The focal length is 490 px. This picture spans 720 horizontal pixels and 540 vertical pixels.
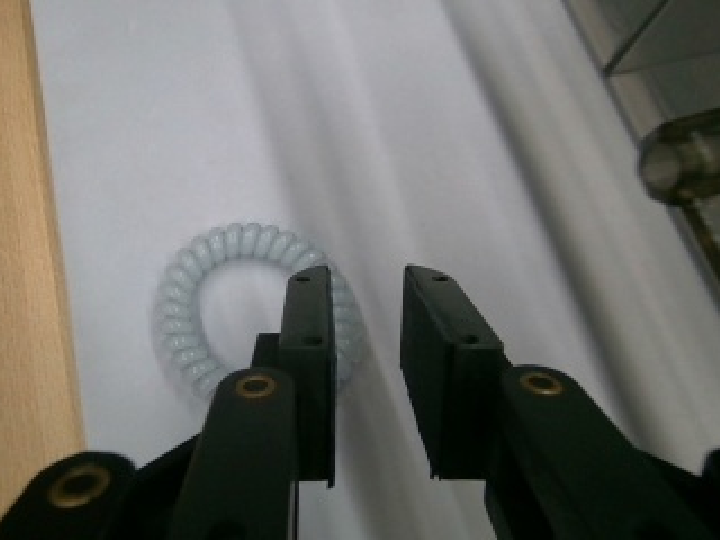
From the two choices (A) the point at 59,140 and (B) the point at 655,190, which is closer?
(B) the point at 655,190

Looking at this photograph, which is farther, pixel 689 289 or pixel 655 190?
pixel 689 289

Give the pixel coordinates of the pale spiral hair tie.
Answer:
[192, 309]

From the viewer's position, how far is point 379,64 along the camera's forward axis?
0.528 feet

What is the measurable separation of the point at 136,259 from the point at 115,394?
1.41 inches

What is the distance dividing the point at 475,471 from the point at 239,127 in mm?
115

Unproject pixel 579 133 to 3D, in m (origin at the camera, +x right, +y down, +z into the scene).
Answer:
(0.071, -0.045, 0.165)

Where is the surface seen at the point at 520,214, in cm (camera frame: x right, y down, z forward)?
(4.8, -1.7, 15.2)

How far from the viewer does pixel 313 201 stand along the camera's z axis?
5.60 inches

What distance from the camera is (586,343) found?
142 mm

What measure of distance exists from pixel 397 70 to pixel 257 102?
0.155ft

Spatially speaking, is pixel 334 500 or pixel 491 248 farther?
pixel 491 248

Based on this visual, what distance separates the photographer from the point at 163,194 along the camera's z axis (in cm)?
13.6

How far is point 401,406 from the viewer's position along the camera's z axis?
12.9 cm

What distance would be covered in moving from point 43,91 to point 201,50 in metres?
0.049

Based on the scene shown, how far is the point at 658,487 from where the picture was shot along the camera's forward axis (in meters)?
0.055

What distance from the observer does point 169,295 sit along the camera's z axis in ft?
0.411

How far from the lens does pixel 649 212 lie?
6.27 inches
